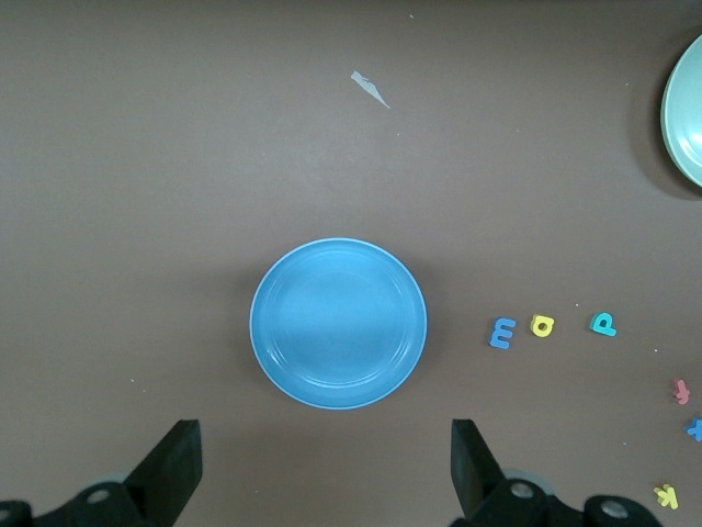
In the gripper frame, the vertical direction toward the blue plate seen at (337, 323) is down.
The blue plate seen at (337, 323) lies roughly 32.9 cm from the fingertips.
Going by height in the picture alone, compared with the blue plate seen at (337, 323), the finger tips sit lower.
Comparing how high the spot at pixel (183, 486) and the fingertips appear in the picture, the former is lower.
